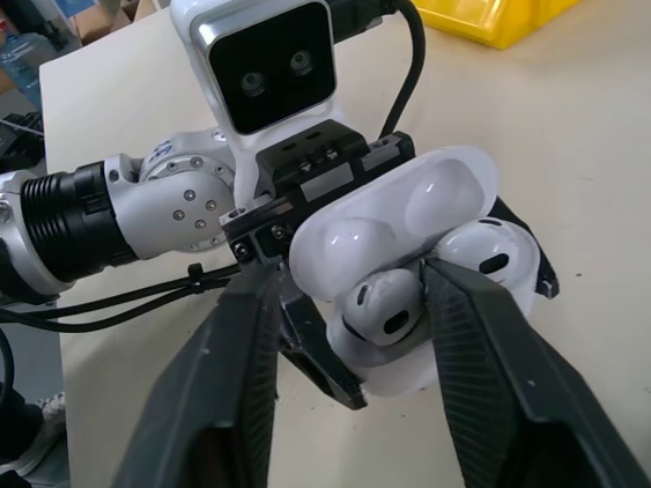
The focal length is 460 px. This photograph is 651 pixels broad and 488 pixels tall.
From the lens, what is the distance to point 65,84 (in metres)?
0.572

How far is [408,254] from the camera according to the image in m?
0.112

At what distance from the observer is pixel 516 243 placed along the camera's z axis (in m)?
0.101

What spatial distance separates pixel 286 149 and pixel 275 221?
0.106 feet

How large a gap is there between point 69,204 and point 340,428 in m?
0.168

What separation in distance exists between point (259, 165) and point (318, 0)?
0.207 ft

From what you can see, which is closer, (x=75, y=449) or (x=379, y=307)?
(x=379, y=307)

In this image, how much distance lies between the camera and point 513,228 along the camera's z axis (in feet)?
0.338

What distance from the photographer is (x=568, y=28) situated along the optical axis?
0.360 metres

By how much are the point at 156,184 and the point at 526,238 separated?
0.591 ft

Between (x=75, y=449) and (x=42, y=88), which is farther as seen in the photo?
(x=42, y=88)

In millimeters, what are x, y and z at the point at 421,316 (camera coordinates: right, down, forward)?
(23, 17, 111)

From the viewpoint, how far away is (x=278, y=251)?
0.524 feet

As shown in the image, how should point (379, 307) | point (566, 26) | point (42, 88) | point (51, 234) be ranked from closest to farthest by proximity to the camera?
point (379, 307)
point (51, 234)
point (566, 26)
point (42, 88)

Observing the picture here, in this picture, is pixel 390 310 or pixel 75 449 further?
pixel 75 449

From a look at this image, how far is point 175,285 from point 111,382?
64 mm

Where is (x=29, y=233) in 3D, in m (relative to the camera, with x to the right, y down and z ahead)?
(-0.142, -0.005, 0.219)

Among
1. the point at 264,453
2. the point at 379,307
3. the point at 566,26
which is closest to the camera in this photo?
the point at 264,453

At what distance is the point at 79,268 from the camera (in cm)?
23.6

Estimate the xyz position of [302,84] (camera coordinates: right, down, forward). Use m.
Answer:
(-0.008, -0.057, 0.163)

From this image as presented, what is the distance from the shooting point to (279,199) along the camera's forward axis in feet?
0.529

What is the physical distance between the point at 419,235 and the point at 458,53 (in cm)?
32.0

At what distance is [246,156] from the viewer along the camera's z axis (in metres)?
0.182
